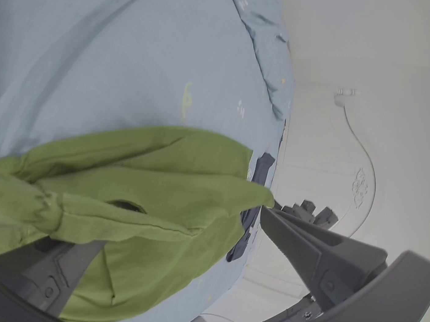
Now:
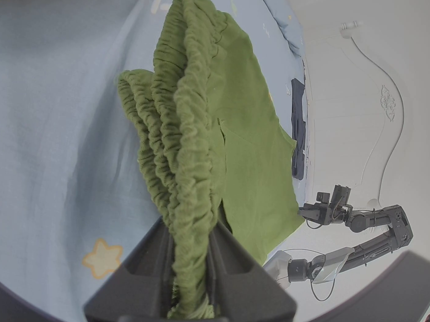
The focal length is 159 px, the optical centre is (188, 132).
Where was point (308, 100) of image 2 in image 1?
[278, 164]
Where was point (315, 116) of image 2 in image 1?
[281, 181]
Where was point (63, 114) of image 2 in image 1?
out of view
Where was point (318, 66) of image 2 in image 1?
[300, 128]
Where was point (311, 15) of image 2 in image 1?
[310, 69]
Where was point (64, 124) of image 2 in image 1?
out of view
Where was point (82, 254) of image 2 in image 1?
out of view
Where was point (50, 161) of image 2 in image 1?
out of view
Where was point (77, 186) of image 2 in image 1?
out of view
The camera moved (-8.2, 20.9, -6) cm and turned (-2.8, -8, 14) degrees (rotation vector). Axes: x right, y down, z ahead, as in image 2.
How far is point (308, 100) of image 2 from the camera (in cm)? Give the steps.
In image 1: (278, 164)
Lens distortion: too large to triangulate
Estimated depth ≈ 92.1 cm
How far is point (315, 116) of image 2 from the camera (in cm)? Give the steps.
In image 1: (281, 181)
Lens distortion: too large to triangulate
Estimated depth ≈ 86.3 cm
